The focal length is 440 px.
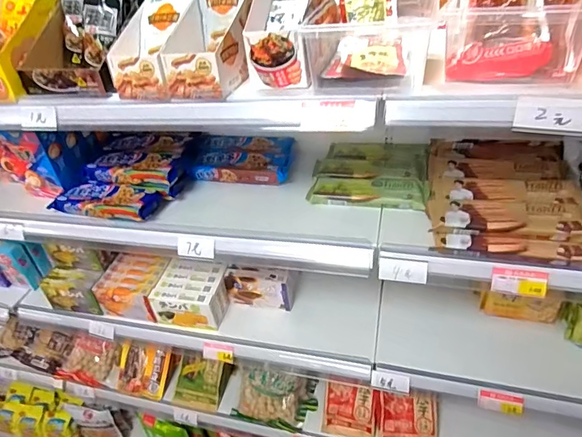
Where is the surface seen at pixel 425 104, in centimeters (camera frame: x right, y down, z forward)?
(16.1, -13.7, 53.0)

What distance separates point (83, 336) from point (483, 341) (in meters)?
1.156

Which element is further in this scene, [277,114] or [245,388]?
[245,388]

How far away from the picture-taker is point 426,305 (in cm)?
122.8

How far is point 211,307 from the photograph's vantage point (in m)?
0.940

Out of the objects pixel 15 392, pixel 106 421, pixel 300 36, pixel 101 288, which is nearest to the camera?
pixel 300 36

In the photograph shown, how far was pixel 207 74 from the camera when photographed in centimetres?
56.9

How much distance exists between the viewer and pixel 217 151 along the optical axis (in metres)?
0.929

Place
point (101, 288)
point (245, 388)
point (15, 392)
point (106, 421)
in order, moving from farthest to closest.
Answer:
1. point (15, 392)
2. point (106, 421)
3. point (245, 388)
4. point (101, 288)

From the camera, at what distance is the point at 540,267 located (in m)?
0.628

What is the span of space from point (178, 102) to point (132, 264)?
23.11 inches

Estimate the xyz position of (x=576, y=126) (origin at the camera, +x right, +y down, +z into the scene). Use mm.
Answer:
(310, -101, 494)

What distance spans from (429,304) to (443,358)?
0.141 m

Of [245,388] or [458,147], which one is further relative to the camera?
[245,388]

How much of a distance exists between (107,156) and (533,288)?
0.782 metres

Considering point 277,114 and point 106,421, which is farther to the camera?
point 106,421

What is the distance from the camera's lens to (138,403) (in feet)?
4.132

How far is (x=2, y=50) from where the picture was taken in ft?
2.161

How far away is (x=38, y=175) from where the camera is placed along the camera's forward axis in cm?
87.4

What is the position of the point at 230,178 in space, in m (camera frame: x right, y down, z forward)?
(-0.123, -0.082, 0.880)

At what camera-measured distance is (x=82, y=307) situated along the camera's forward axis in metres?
1.043

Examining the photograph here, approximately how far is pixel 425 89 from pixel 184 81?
0.314 m

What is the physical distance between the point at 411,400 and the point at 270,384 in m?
0.335
